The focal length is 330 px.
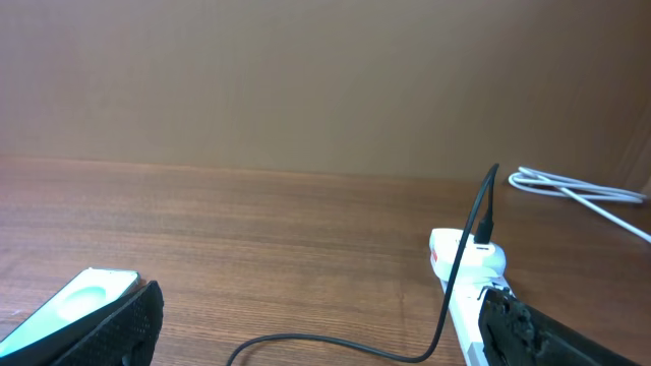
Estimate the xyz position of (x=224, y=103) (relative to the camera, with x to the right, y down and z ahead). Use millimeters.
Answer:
(-180, -145, 604)

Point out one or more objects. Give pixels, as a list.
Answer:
- cable [445, 306]

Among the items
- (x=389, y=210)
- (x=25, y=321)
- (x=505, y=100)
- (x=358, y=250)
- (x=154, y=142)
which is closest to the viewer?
(x=25, y=321)

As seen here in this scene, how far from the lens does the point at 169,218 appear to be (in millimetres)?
484

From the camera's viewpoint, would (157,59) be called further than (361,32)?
Yes

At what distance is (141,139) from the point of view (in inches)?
25.40

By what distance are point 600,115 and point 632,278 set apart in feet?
1.024

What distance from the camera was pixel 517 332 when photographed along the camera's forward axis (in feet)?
0.255

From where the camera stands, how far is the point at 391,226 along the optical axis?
1.582ft

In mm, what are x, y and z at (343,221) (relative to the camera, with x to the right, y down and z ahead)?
(31, 58, 493)

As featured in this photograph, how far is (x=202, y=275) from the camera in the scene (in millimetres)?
377

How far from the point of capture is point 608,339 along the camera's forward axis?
0.313 metres

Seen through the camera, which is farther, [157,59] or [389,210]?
[157,59]

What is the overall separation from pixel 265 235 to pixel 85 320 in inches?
15.15

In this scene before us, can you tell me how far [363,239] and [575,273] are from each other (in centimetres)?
25.9

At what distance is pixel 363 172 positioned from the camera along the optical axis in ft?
2.116

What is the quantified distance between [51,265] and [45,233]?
8.6cm

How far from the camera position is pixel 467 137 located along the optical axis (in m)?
0.603
